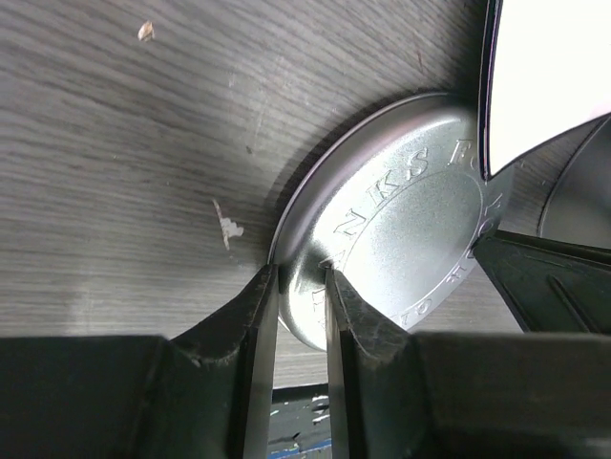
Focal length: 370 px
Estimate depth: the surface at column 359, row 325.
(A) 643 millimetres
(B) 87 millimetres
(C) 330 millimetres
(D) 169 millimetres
B
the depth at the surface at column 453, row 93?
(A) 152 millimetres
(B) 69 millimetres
A
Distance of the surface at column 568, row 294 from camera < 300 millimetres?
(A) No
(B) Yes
B
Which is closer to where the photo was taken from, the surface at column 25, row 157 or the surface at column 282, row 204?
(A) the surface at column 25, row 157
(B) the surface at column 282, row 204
A
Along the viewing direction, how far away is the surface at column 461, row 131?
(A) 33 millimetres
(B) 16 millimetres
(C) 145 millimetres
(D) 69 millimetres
C
